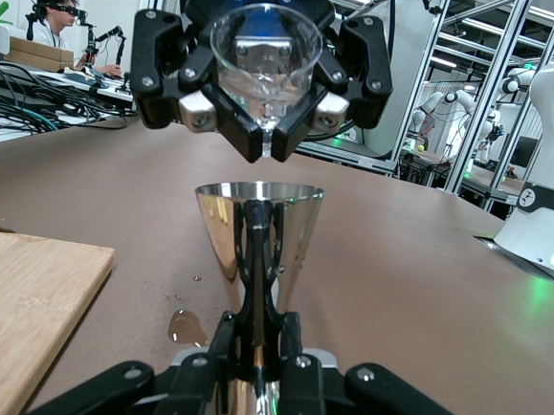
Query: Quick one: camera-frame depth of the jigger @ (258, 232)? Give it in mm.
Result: 115
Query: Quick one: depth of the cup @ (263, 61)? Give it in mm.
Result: 203
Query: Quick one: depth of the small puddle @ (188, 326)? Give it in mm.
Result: 287
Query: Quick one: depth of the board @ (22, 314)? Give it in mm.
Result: 229
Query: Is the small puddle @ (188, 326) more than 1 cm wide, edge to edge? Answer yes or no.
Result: Yes.
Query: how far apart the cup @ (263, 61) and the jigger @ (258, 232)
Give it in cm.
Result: 12.2
